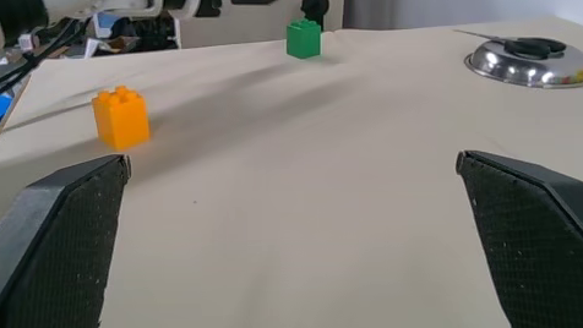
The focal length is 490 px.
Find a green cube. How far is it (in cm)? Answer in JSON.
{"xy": [303, 34], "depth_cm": 59.9}
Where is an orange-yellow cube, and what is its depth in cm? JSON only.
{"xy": [121, 113], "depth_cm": 38.0}
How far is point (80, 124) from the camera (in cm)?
43.4
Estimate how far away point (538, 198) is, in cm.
7.6
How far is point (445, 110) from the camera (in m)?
0.456
